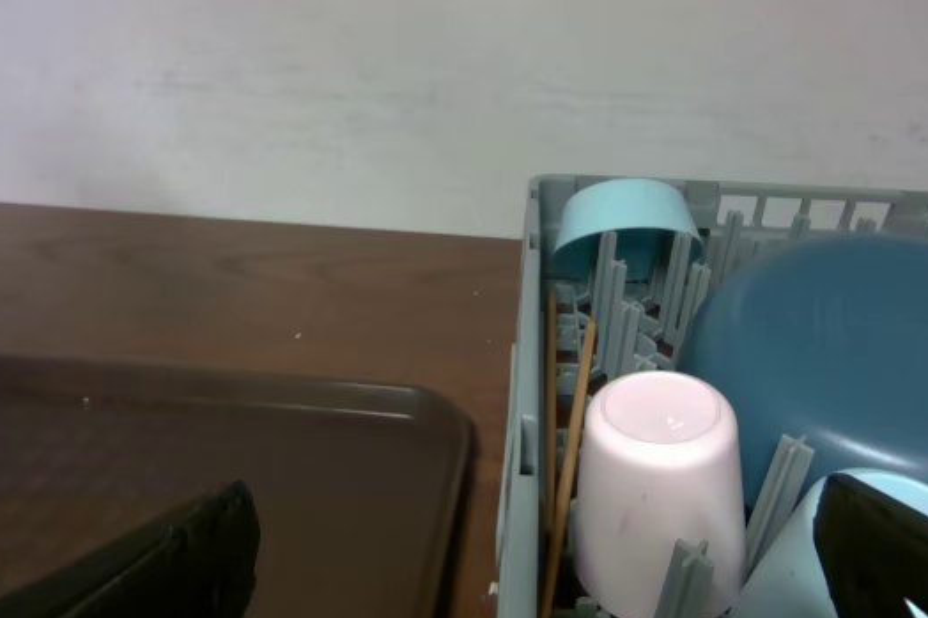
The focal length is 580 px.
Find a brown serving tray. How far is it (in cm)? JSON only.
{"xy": [100, 441], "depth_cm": 33.4}
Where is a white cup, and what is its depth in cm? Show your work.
Pixel: (659, 459)
Endpoints: (659, 372), (659, 594)
Size in the image = 594 - 372 = 222 px
True size: about 8.2 cm
Distance from the camera = focal length * true size / size in the image = 580 * 8.2 / 222 = 21.4 cm
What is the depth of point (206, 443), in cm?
33.6
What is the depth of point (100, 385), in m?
0.373
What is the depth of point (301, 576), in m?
0.265
